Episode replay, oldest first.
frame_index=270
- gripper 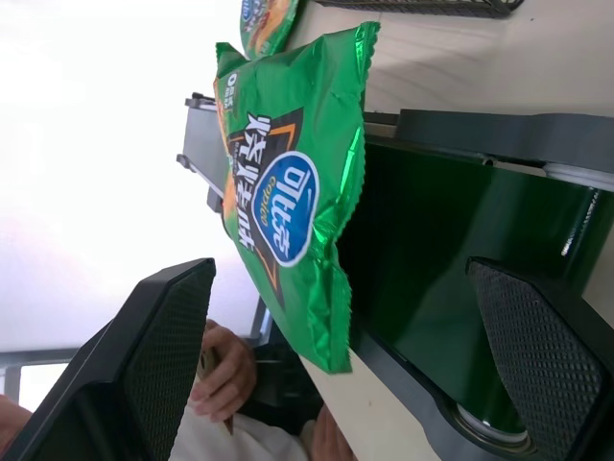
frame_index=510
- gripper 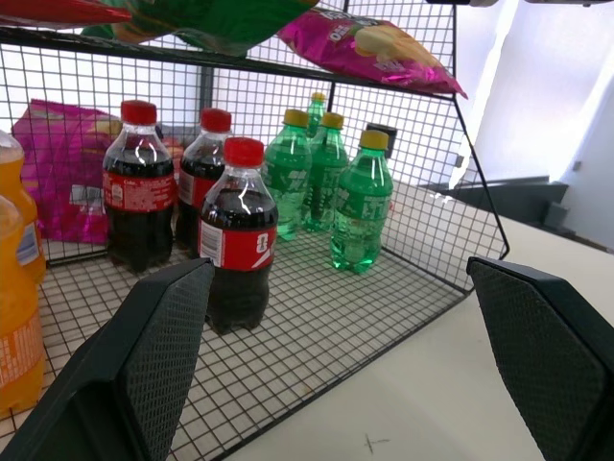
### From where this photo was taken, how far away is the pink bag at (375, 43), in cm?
34.2

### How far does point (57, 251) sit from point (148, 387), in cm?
37.8

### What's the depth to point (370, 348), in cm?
32.2

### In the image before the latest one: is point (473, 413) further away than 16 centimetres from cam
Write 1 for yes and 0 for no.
0

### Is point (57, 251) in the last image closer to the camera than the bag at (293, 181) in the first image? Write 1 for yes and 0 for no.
0

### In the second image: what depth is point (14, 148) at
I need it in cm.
26.9

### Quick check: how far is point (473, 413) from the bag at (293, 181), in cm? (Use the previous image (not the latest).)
9.9

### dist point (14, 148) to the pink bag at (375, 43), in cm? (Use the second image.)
30.5

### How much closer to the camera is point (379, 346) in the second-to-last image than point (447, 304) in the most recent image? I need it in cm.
25.5

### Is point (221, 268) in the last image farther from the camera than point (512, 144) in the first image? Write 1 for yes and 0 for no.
1

